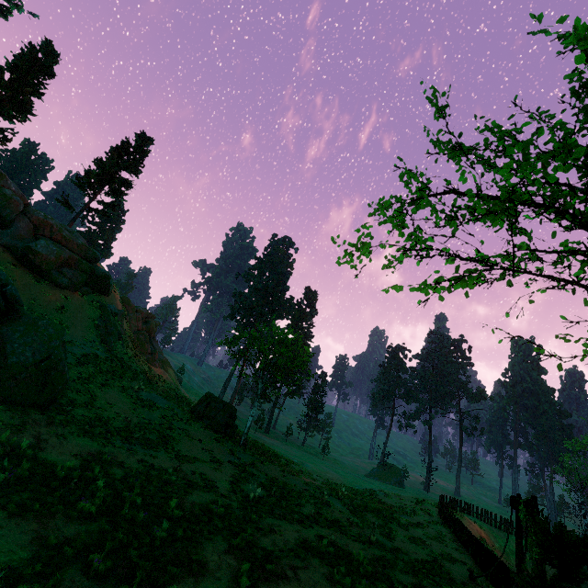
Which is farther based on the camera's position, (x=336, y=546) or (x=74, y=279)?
(x=74, y=279)

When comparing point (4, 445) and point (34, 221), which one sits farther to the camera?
point (34, 221)

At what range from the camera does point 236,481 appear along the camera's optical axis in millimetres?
14562

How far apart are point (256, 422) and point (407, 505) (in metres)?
26.4

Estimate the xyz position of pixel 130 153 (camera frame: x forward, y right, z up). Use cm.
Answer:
(3384, -1888, 1613)

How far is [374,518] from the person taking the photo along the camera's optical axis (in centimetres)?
1803

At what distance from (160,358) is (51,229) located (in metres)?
18.6

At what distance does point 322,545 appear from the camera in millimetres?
10258

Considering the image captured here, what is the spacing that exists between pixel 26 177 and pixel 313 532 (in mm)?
95740

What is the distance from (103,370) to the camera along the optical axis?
19.2 metres

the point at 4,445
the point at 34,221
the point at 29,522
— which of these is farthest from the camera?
the point at 34,221

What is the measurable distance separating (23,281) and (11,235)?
345 cm

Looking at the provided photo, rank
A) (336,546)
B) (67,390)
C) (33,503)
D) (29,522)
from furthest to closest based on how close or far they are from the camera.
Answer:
(67,390) > (336,546) > (33,503) > (29,522)

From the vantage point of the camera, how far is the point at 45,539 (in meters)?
6.14

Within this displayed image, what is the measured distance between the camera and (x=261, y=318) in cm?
6000

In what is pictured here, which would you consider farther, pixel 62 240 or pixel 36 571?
pixel 62 240

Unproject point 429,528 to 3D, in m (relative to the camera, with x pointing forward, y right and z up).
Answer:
(22.25, 10.26, -17.77)

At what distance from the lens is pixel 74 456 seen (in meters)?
10.7

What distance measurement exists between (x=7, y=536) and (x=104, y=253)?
66.0m

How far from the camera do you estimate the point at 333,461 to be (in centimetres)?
6025

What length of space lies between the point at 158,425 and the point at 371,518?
13882mm

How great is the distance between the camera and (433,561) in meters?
13.2

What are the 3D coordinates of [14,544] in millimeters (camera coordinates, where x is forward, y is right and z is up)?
(5730, -5453, -4880)
